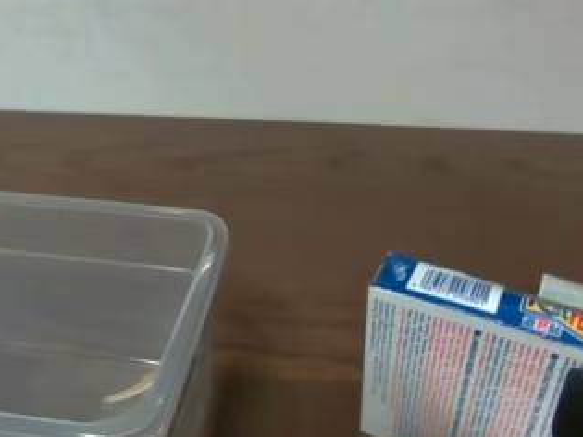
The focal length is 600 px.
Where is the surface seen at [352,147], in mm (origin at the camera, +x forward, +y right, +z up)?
(571, 57, 68)

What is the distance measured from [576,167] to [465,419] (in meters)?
0.369

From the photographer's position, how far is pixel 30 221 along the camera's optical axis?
0.969 ft

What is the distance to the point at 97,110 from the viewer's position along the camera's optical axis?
612 millimetres

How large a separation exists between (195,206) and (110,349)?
165mm

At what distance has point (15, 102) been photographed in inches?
24.17

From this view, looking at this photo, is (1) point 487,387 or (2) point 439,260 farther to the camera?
(2) point 439,260

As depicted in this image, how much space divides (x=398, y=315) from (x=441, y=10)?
38.0 cm

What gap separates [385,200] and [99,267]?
0.257m

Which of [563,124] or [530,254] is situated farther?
[563,124]

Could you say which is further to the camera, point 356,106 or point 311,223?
point 356,106

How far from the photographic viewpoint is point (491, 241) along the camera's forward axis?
44.6 cm

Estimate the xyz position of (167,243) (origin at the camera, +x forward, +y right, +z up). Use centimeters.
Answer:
(29.5, -6.2, -1.2)

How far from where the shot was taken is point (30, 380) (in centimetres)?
31.9

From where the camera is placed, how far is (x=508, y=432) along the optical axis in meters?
0.248

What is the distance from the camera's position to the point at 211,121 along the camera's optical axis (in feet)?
2.016

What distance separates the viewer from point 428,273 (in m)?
0.241
